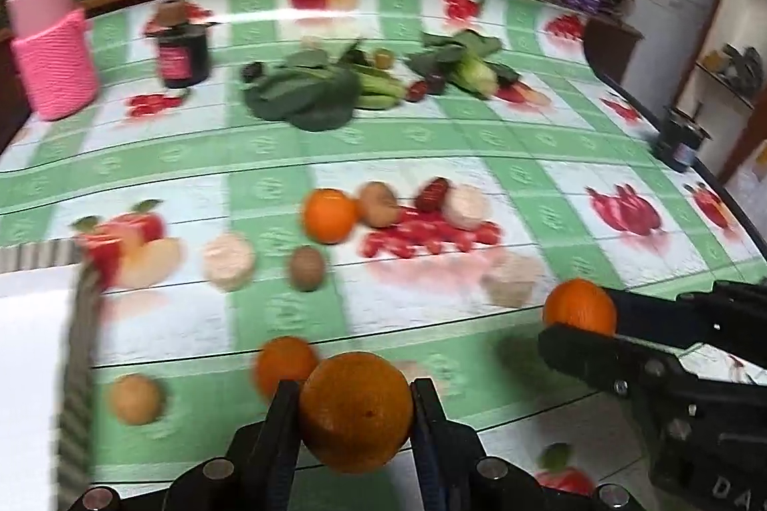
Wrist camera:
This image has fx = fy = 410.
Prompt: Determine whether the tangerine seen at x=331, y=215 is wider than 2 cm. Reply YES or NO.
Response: YES

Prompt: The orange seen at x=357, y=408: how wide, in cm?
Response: 2.9

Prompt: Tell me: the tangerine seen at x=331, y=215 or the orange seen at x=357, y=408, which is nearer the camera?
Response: orange

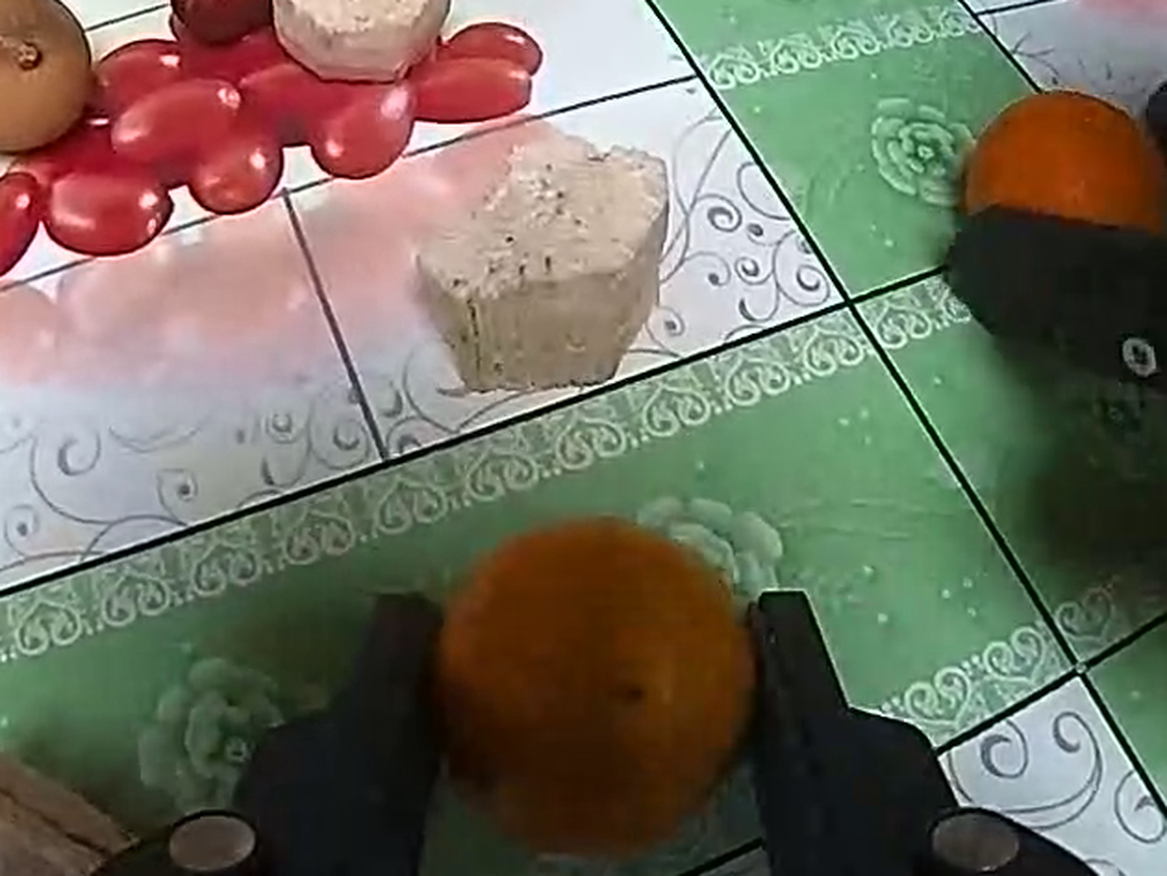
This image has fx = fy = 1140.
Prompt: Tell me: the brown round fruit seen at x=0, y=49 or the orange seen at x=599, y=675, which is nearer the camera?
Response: orange

